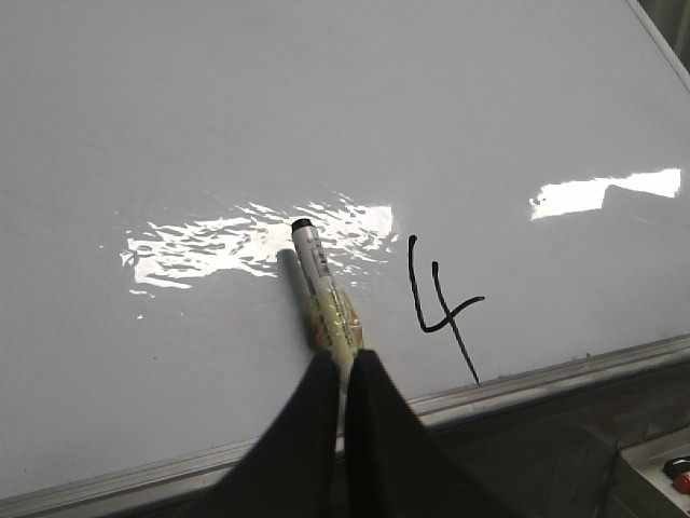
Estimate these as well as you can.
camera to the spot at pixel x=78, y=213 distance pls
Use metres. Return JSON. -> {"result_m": 0.300}
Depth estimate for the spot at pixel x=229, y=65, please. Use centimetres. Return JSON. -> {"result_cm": 38.3}
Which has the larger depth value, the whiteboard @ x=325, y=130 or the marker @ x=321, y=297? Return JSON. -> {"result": "whiteboard"}
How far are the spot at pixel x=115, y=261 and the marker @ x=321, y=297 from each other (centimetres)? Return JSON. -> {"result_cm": 11.5}
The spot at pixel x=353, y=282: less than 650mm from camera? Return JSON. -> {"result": true}
